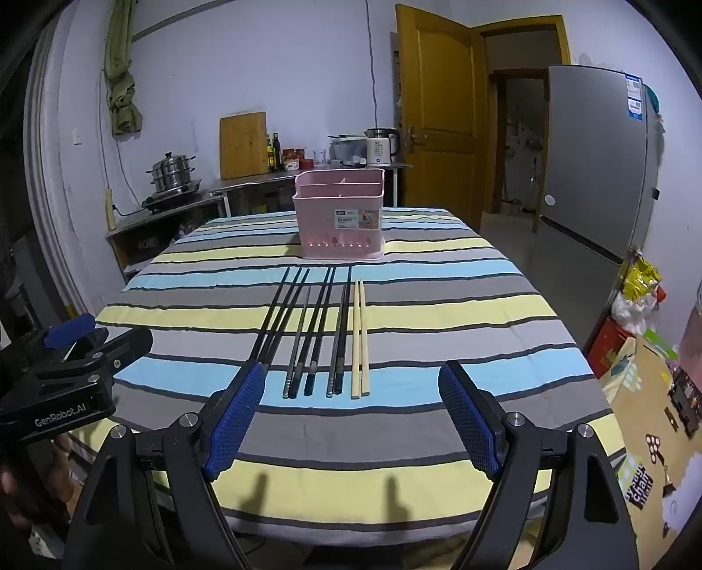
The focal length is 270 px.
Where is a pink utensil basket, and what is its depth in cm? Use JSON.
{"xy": [337, 204], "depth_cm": 40.7}
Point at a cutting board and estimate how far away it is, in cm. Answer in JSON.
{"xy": [242, 133], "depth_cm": 142.2}
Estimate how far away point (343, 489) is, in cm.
15.5
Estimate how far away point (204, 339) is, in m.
0.293
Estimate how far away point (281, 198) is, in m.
1.667
